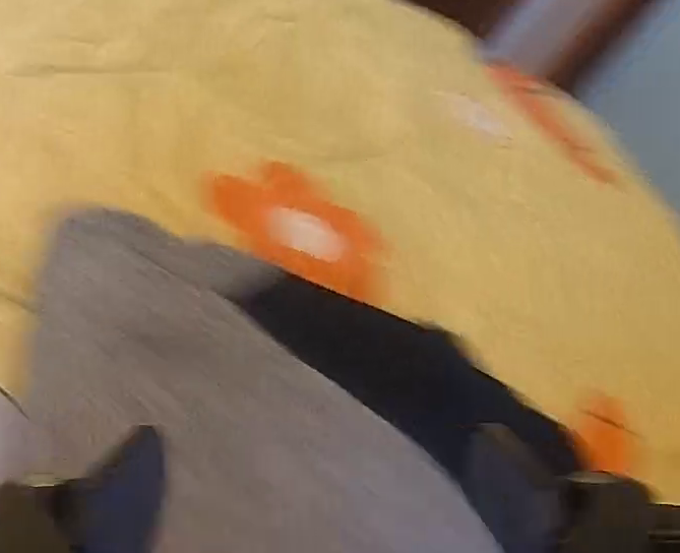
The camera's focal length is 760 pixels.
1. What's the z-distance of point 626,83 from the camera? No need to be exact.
1318 mm
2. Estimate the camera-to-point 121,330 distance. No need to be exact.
211 mm
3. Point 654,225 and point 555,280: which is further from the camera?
Point 654,225
